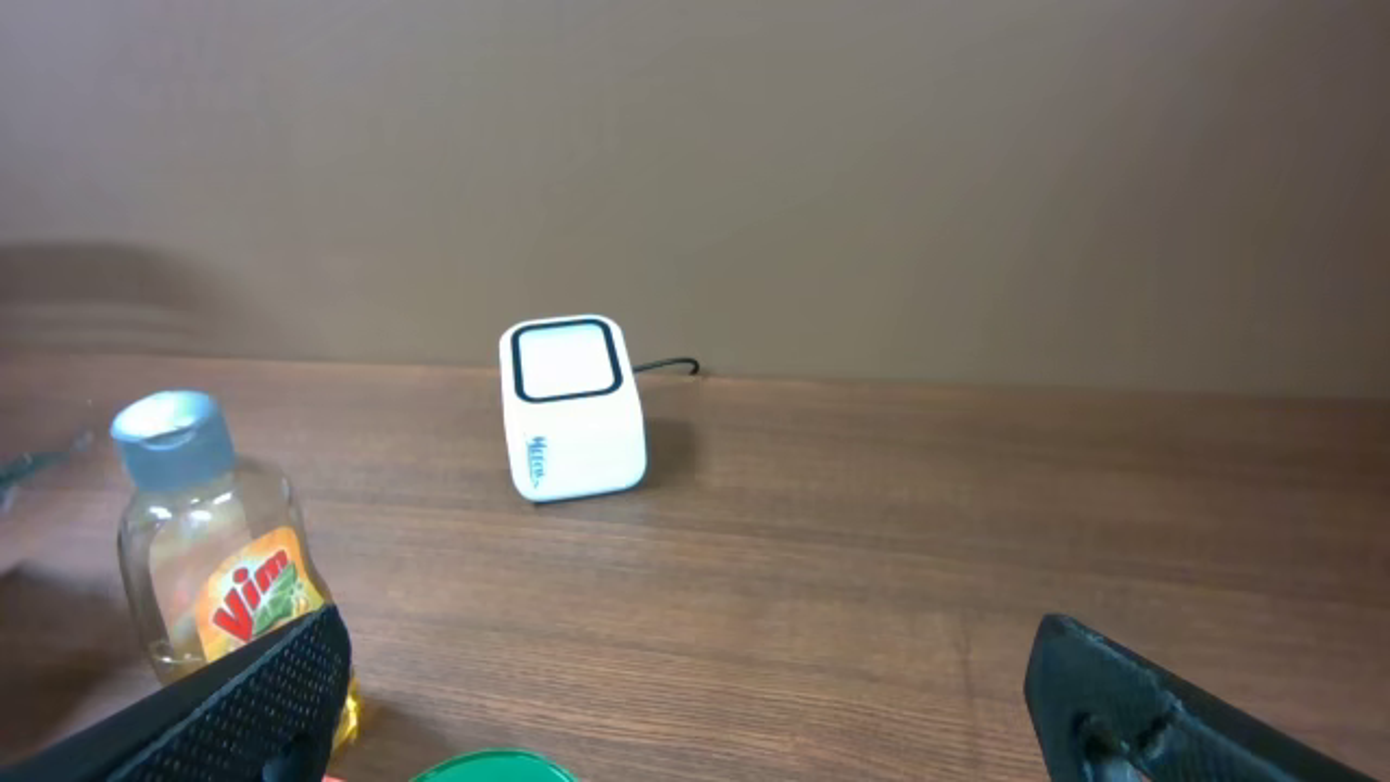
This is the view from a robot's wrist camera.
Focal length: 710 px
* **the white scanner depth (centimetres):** 47
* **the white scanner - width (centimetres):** 9
